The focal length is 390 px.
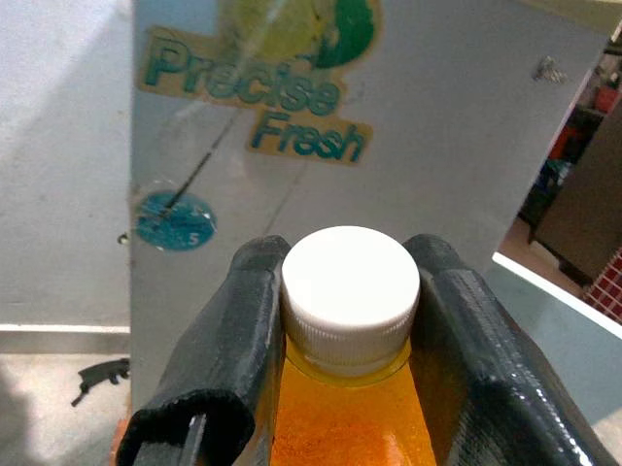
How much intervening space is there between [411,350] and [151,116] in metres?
0.29

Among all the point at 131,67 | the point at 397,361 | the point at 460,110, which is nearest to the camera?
the point at 397,361

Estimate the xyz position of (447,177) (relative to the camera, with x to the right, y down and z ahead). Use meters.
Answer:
(0.141, -0.056, 0.400)

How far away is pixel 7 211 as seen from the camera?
81.1 cm

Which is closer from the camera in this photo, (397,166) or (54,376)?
(397,166)

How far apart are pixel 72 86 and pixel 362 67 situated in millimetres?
649

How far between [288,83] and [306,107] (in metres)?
0.03

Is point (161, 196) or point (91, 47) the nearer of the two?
point (161, 196)

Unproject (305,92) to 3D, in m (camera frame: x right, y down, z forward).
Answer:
(-0.004, -0.114, 0.320)

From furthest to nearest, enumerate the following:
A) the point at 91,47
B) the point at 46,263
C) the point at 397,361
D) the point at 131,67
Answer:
the point at 46,263
the point at 91,47
the point at 131,67
the point at 397,361

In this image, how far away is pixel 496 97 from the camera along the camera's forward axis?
36.6 cm

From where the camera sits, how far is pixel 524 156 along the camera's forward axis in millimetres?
413

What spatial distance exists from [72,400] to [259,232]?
82.4cm

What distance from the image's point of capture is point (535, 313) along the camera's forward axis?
23.75 inches

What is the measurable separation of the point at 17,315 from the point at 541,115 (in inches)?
43.81

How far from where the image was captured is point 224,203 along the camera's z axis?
36.0 centimetres

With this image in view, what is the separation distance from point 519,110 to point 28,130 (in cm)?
83.4

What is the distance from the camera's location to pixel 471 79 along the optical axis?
34.8cm

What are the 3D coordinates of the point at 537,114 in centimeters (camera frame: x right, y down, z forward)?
(22.8, -11.8, 38.9)

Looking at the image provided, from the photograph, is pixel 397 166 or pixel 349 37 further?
pixel 397 166

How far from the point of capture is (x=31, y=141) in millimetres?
758

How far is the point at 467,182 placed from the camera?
0.41 metres

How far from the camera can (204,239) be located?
376 millimetres
